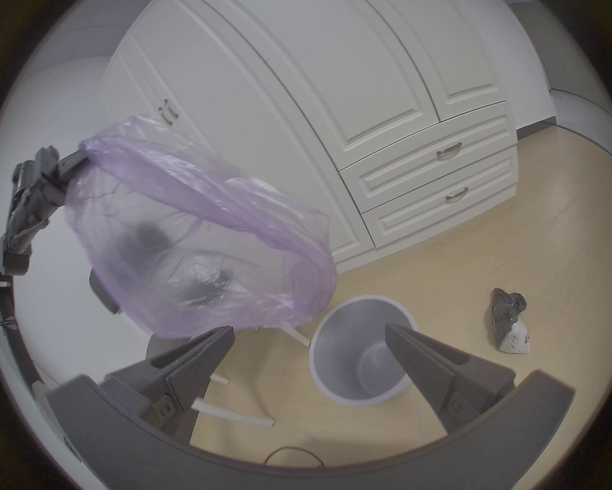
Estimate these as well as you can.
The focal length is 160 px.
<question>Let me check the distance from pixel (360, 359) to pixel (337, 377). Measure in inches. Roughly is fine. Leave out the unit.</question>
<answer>6</answer>
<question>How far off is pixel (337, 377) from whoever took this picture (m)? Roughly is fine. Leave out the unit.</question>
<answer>0.33</answer>
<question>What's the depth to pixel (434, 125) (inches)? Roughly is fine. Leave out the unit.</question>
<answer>15</answer>
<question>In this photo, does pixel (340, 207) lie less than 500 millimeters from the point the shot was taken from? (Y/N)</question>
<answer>N</answer>
